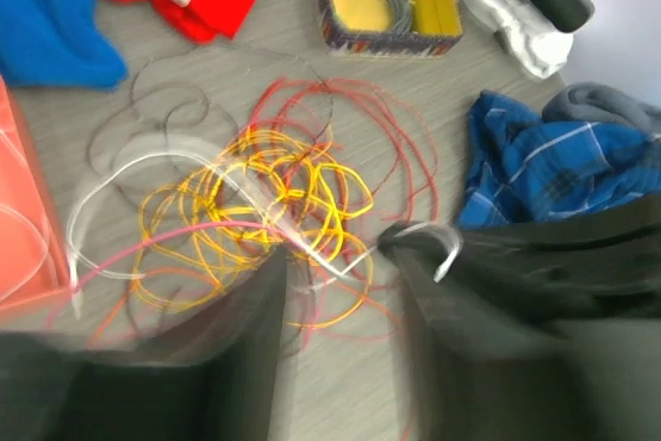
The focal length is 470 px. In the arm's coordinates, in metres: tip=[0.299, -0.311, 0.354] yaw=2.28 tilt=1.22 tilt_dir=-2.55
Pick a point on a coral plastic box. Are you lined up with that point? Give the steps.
Coral plastic box: at (20, 272)
Where the gripper would land if it went straight down: (232, 321)
Offset right in the picture ≈ -0.181 m
Offset up in the picture ≈ 0.036 m
Picture right, in the arm's axes = (cos(yaw), sin(yaw)) = (cos(2.28), sin(2.28)) = (-0.651, 0.759)
Picture up, in the arm's axes = (-sin(yaw), cos(yaw)) = (-0.759, -0.651)
Move = offset right × picture right + offset up × picture up = -0.181 × (-0.651, 0.759) + 0.036 × (-0.759, -0.651) = (0.091, -0.161) m
Goal = tip + move = (0.299, -0.311) + (0.091, -0.161) = (0.390, -0.472) m
Distance to move = √(0.091² + (-0.161)²) = 0.185 m
Lined up (within 0.02 m)? 0.185 ≥ 0.02, so no
